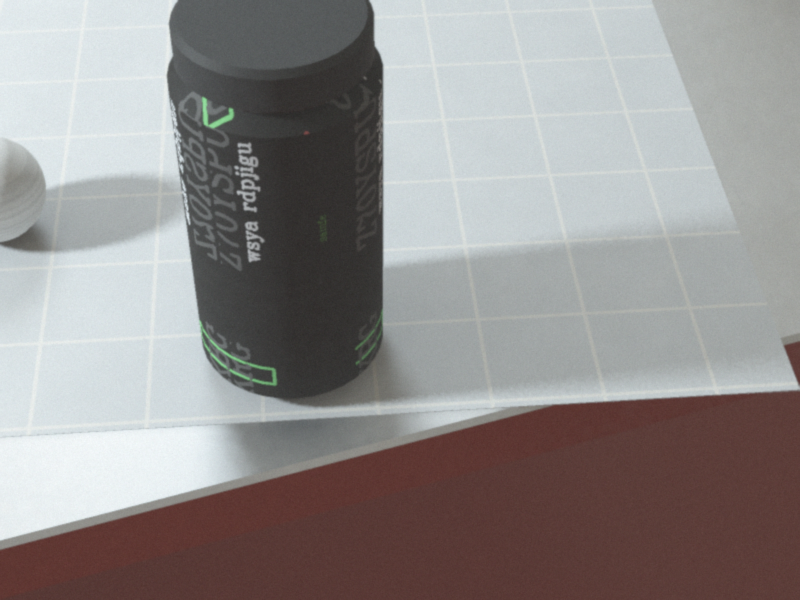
Prompt: Compute the depth of the point at (459, 102) in camera coordinates. No need to be exact. Spell it out.
Response: five hundred ninety-four millimetres

Prompt: How far back from the lens is the jar at (282, 187)? No need to be exact. Spell it out.
Response: four hundred one millimetres

Prompt: How do the point at (543, 521) and the point at (49, 182) compare, which is closer to the camera?
Response: the point at (49, 182)

Prompt: How far does the point at (161, 176) sit from the jar at (282, 187)? No need to be exact. Spell it out.
Response: one hundred sixty-nine millimetres

Prompt: Need to know the nearer one: the point at (145, 588) or the point at (392, 123).
Response: the point at (392, 123)

Prompt: Tell me the distance from the viewpoint to the point at (546, 522). No need to be exact. Spell it out.
Response: one thousand two hundred seventy-six millimetres

Prompt: Guess how far the point at (161, 176) is from the lens. No need to be exact. Spell it out.
Response: five hundred fifty-eight millimetres

